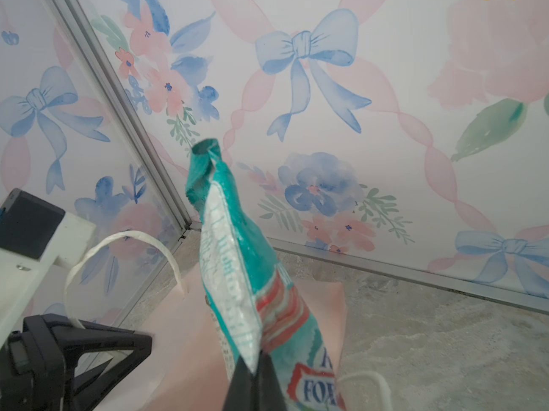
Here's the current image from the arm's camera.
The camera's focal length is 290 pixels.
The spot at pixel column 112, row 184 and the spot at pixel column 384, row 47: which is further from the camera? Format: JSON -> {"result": "spot at pixel column 112, row 184"}
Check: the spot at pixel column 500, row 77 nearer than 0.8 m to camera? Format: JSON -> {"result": true}
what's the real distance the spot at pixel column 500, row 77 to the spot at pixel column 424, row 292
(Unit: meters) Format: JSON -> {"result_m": 0.321}
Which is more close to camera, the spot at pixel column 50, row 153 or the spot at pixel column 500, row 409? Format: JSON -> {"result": "spot at pixel column 500, row 409"}
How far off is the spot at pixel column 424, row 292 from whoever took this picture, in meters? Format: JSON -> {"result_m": 0.501}
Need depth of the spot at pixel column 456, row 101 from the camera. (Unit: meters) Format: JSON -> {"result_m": 0.360}
